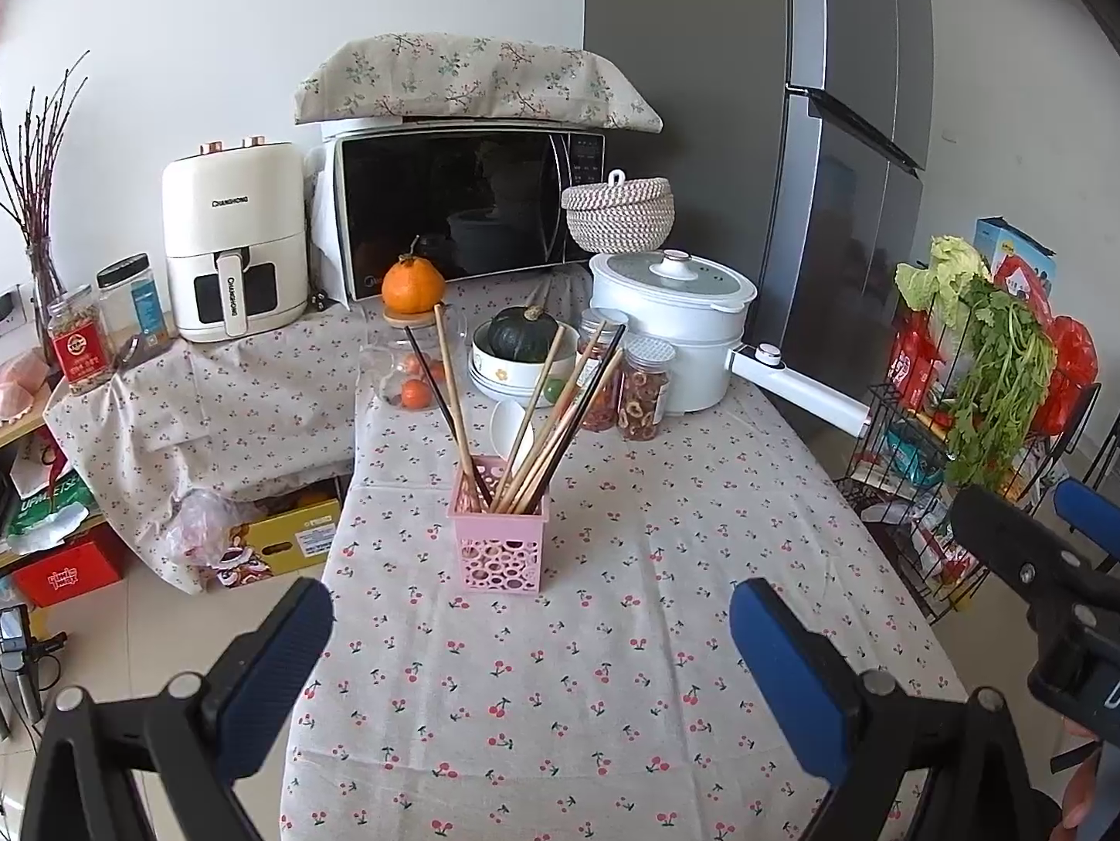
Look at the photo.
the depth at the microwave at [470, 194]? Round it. 0.64 meters
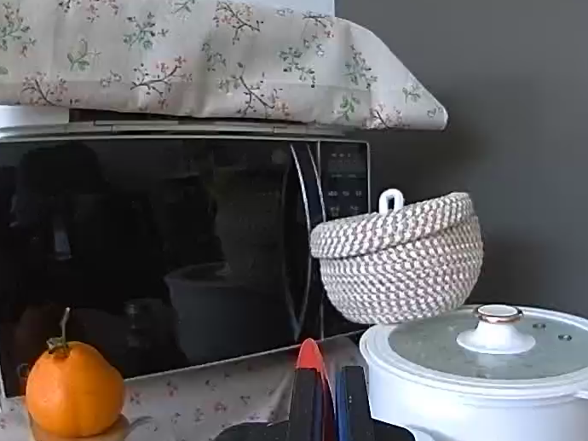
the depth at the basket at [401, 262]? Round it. 0.45 meters
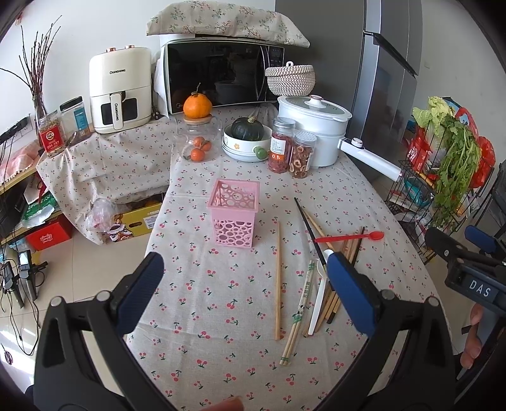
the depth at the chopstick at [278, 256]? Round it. 0.33 meters
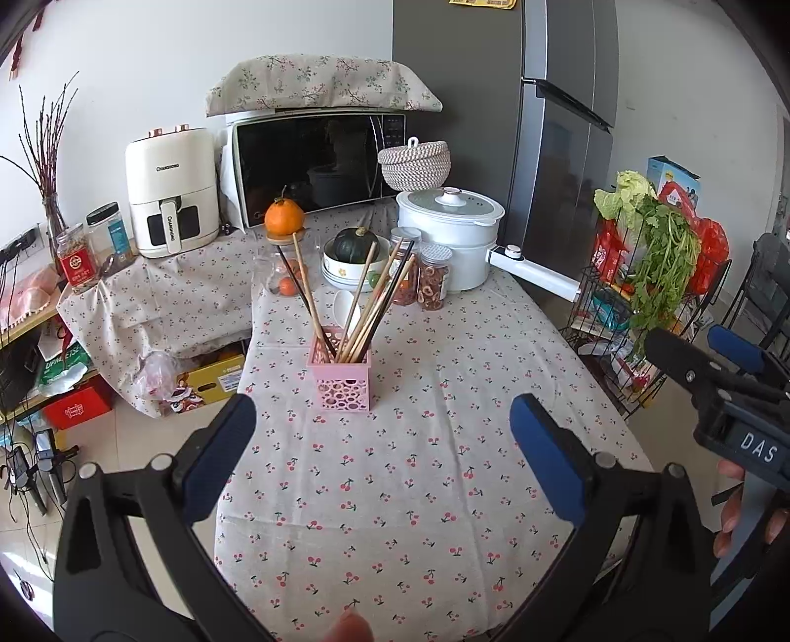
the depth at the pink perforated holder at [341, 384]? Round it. 0.37 meters
